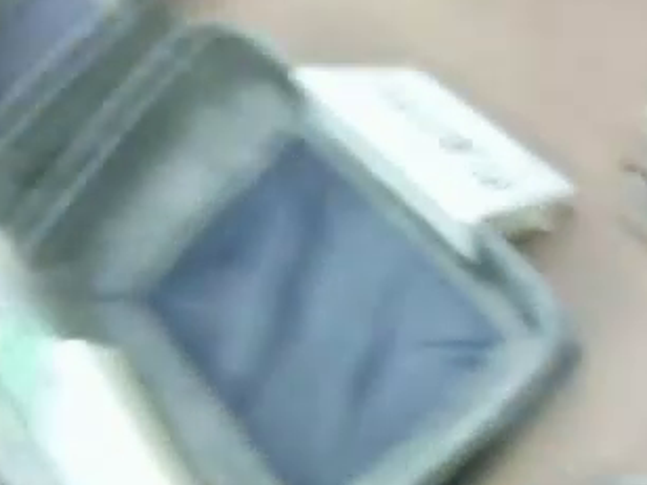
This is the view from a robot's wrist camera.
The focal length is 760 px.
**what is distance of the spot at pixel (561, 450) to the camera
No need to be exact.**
41 cm.

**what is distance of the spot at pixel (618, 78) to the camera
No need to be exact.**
47 cm.

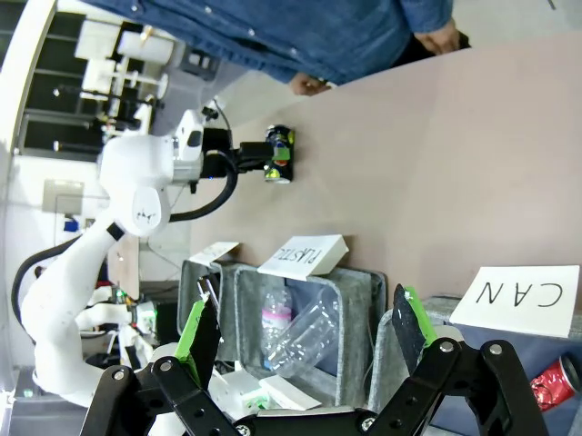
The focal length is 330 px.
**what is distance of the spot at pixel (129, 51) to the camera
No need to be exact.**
386 cm.

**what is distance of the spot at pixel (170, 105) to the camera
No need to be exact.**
429 cm.

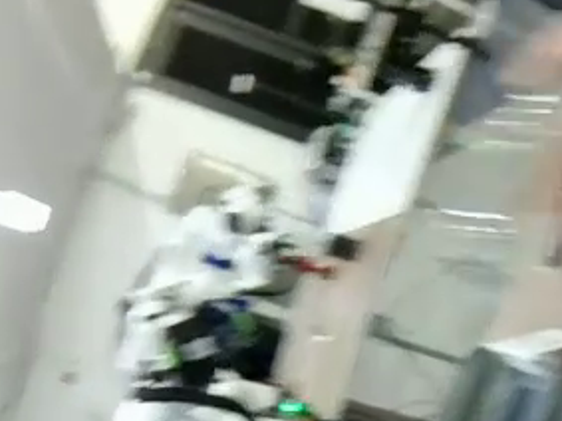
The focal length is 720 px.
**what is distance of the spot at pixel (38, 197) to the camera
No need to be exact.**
468 cm.

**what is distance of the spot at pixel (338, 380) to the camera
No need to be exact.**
194 cm.

